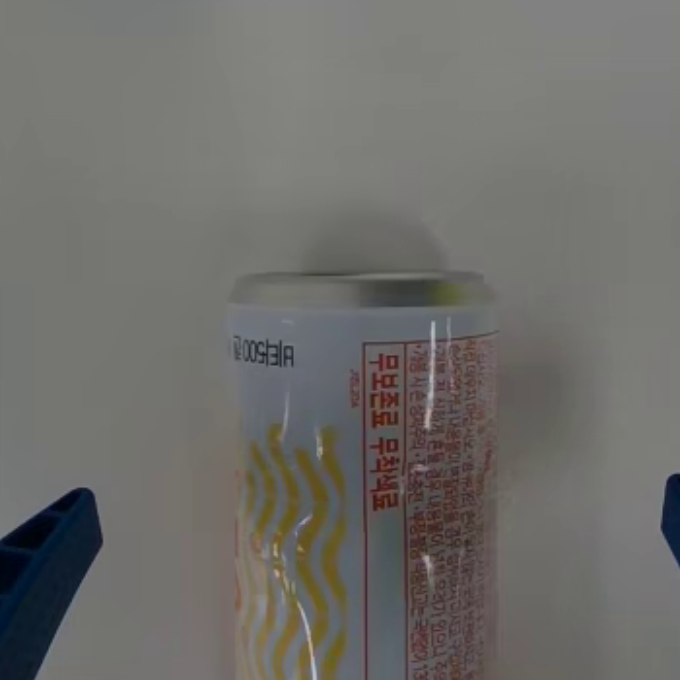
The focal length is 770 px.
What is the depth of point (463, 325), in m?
0.131
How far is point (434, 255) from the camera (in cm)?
17.5
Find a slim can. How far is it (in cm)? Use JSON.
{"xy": [364, 544], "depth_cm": 12.6}
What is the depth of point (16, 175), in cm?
16.7
